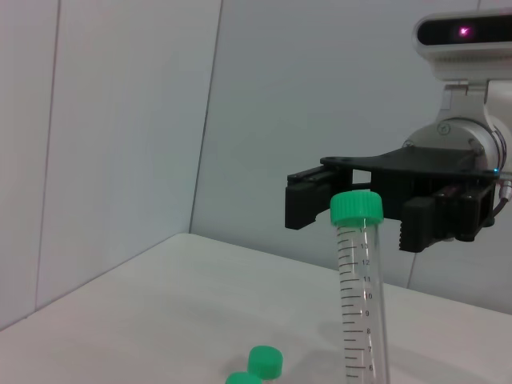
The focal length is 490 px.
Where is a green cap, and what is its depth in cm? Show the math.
Location: (266, 359)
Edges: (249, 360), (281, 365)
Apparent span = √((281 − 249)² + (365 − 360)²) = 32 px
Actual span ≈ 2.0 cm
Depth = focal length × actual span / apparent span = 490 × 2.0 / 32 = 30.6 cm
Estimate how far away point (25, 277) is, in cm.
49.2
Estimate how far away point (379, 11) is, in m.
0.74
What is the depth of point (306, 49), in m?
0.78
